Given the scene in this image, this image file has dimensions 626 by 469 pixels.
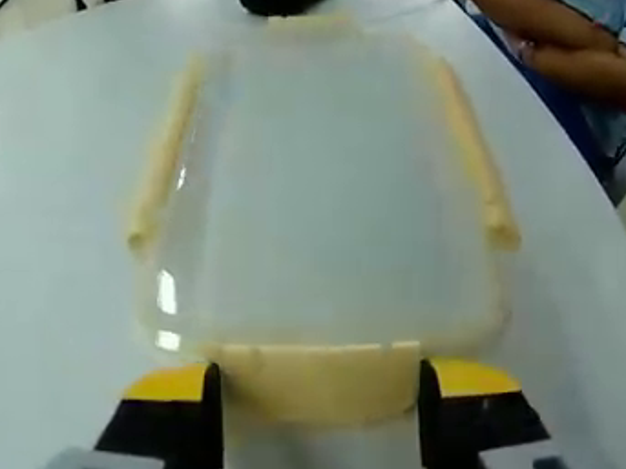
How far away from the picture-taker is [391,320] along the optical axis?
5.36 inches

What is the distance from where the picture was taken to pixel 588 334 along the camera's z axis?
0.416 feet

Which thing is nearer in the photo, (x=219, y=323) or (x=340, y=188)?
(x=219, y=323)

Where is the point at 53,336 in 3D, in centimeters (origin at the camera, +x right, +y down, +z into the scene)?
(-10.7, 4.6, 13.1)

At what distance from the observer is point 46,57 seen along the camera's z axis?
0.801 ft

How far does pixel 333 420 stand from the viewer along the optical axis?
11.6 cm

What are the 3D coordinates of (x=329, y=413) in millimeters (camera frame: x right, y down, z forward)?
(5, 58, 115)

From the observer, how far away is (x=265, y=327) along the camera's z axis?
0.14 m

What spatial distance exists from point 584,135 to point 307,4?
18.13 inches

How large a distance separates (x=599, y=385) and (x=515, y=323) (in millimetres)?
50

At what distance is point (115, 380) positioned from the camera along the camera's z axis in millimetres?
124

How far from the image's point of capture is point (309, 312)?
138 millimetres

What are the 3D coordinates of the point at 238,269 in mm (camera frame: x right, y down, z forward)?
(-29, 14, 148)

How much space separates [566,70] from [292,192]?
0.49 m

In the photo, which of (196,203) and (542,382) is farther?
(196,203)

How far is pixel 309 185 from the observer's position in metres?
0.17

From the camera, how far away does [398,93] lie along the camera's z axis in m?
0.20

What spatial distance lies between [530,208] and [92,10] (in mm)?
403

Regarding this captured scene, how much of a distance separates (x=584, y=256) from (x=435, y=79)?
5.20 inches

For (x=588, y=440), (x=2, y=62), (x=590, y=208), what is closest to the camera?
(x=588, y=440)

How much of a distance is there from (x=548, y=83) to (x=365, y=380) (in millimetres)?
546

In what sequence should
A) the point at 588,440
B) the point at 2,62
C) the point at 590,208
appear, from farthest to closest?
1. the point at 2,62
2. the point at 590,208
3. the point at 588,440
